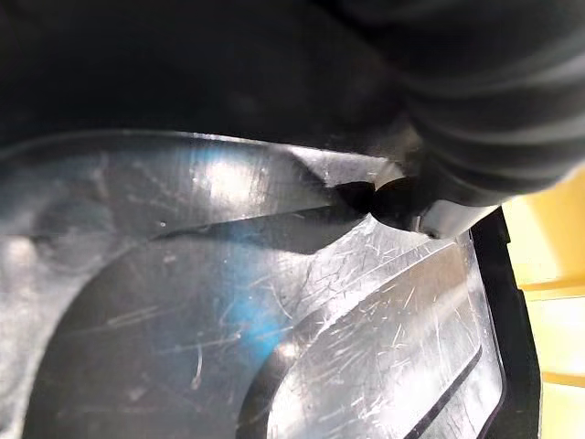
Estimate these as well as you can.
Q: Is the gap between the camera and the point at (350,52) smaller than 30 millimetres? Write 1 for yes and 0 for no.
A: 0
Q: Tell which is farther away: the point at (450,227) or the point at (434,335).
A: the point at (434,335)
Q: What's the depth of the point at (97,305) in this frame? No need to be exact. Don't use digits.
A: seventy-two millimetres
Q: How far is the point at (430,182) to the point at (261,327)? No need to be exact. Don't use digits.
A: seventy millimetres
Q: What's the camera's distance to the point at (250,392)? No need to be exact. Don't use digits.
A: ninety millimetres
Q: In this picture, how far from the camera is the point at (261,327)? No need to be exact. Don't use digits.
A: ninety-four millimetres
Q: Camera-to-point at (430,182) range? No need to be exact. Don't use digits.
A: eighty-one millimetres
